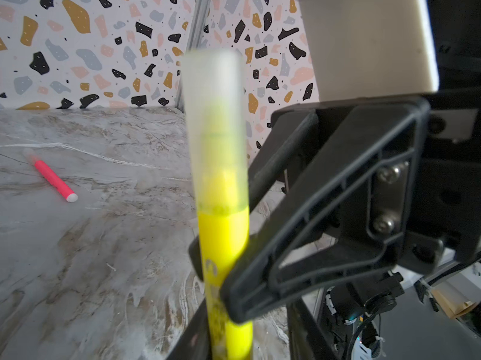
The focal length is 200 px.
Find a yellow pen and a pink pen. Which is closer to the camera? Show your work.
Yellow pen: at (213, 88), depth ≈ 4.9 cm
Pink pen: at (48, 174), depth ≈ 34.4 cm
Depths: 4.9 < 34.4
Closer: yellow pen
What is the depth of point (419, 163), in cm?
8.0
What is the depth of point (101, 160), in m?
0.433
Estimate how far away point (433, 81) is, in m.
0.080
